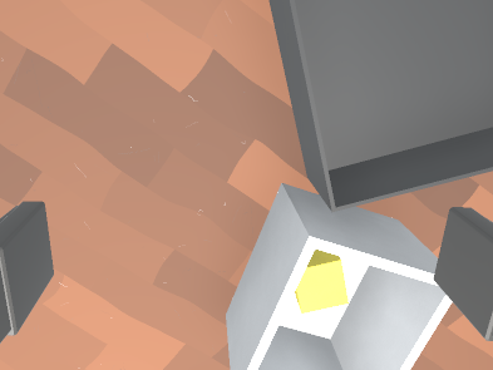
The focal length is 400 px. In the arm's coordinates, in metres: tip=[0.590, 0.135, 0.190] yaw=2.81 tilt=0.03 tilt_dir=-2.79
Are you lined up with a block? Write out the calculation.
Block: pixel (321, 284)
Spot straight below the gripper: (220, 117)
Offset right in the image ≈ 0.069 m
Offset up in the image ≈ -0.109 m
Image right, in the arm's axes = (cos(yaw), sin(yaw)) = (cos(2.81), sin(2.81)) = (-0.946, 0.326)
Image up, in the arm's axes = (-sin(yaw), cos(yaw)) = (-0.326, -0.946)
Move = offset right × image right + offset up × image up = 0.069 × (-0.946, 0.326) + (-0.109) × (-0.326, -0.946) = (-0.030, 0.126) m
Goal = tip + move = (0.590, 0.135) + (-0.030, 0.126) = (0.560, 0.261) m
Length of the move = √((-0.030)² + 0.126²) = 0.130 m
Lined up (within 0.02 m)? 0.130 ≥ 0.02, so no
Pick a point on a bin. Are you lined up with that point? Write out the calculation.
Bin: pixel (437, 13)
Spot straight below the gripper: (220, 117)
Offset right in the image ≈ 0.127 m
Offset up in the image ≈ 0.065 m
Image right, in the arm's axes = (cos(yaw), sin(yaw)) = (cos(2.81), sin(2.81)) = (-0.946, 0.326)
Image up, in the arm's axes = (-sin(yaw), cos(yaw)) = (-0.326, -0.946)
Move = offset right × image right + offset up × image up = 0.127 × (-0.946, 0.326) + 0.065 × (-0.326, -0.946) = (-0.141, -0.020) m
Goal = tip + move = (0.590, 0.135) + (-0.141, -0.020) = (0.449, 0.115) m
Length of the move = √((-0.141)² + (-0.020)²) = 0.142 m
Lined up (within 0.02 m)? 0.142 ≥ 0.02, so no
